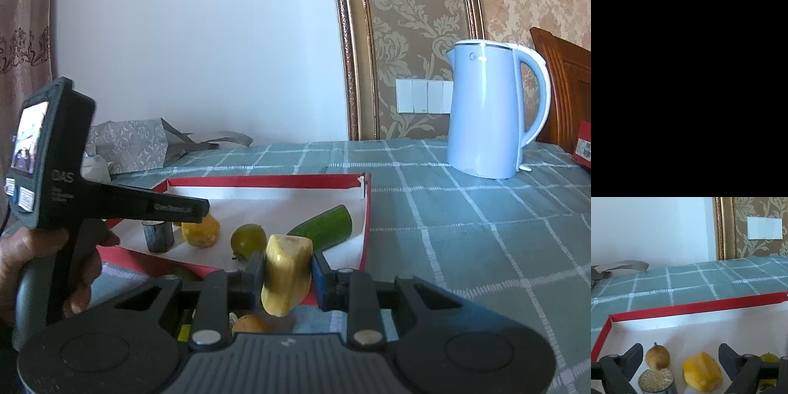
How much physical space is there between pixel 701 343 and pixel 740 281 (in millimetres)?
227

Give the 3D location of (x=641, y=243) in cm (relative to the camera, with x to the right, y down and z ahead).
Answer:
(-18.6, -20.5, 64.6)

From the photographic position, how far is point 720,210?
1.807 feet

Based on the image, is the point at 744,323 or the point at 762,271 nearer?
the point at 744,323

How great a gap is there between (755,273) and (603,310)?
0.389 m

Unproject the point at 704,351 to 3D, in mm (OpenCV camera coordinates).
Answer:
(20, 73, 220)

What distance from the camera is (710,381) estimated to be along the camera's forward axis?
0.517 feet

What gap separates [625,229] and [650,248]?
0.127 meters

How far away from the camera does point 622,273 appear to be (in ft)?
1.726

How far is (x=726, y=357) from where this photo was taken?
0.386 ft

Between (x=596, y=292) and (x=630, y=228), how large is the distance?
31.7cm

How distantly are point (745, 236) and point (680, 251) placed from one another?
0.863ft

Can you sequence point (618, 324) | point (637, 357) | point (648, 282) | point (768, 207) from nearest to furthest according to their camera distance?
point (637, 357) → point (618, 324) → point (648, 282) → point (768, 207)

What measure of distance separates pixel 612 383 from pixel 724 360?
0.082 m

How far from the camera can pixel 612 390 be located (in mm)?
63

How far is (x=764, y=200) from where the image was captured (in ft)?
1.870

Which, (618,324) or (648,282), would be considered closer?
(618,324)

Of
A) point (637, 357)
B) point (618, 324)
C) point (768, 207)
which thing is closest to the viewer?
point (637, 357)

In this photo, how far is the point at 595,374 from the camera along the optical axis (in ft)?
0.265

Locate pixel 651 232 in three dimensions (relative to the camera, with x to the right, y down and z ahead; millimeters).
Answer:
(-142, -246, 637)

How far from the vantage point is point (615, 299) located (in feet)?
1.230

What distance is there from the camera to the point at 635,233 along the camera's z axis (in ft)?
2.054

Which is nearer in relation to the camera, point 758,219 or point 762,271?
point 762,271
